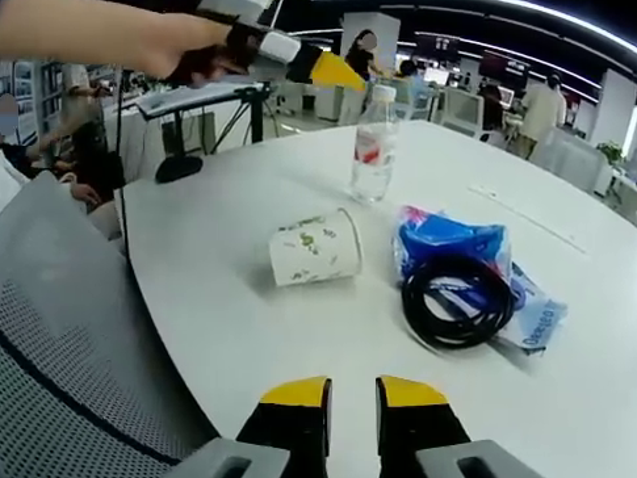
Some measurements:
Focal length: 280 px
Query: Told to pick the object farther left in the photo, which should the robot choose: the blue plastic packet at column 426, row 234 or the black mouse at column 174, row 168? Answer in JSON.
Result: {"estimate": "the black mouse"}
Query: Compared with the spot now at the image centre, does the black mouse at column 174, row 168 slip out of the picture later or earlier when the camera turns right? Answer in JSON.
Result: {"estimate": "earlier"}
Query: When the wrist drifts right in the image from above the paper cup at column 317, row 248, is it going toward or away from the blue plastic packet at column 426, row 234? Answer in JSON.
Result: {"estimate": "toward"}
Query: To stretch a string straight from the camera to one object, which needs the longer string, the black mouse at column 174, row 168 or the paper cup at column 317, row 248? Answer in JSON.
Result: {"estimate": "the black mouse"}
Query: If the photo were rotated 90 degrees clockwise, which would be further right: the paper cup at column 317, row 248 or the black mouse at column 174, row 168? Answer in JSON.
Result: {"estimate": "the black mouse"}
Query: With image rows numbered from the top starting at zero, is the row number of the bottle at column 376, row 143 larger than that of the blue plastic packet at column 426, row 234? Answer in JSON.
Result: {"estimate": "no"}
